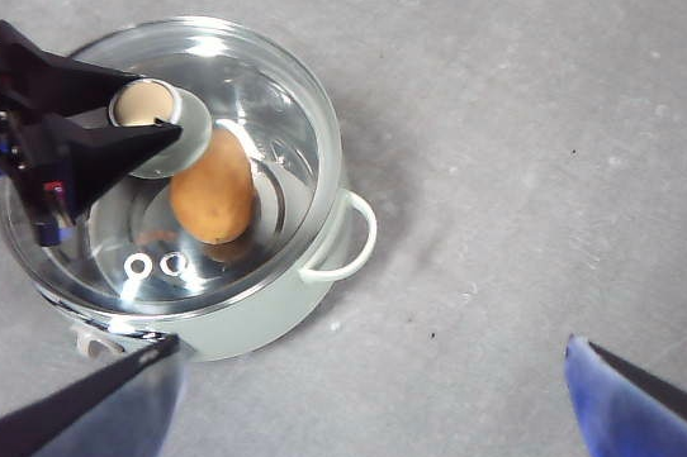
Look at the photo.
For the gripper to line itself up with the pot near column 266, row 318, does it need to move left or right?

Left

Which way — left or right — should the gripper slide to avoid the orange-brown potato near column 212, row 185?

Right

In the image, to move the orange-brown potato near column 212, row 185 to the pot near column 266, row 318, is the direction down or up?

Down

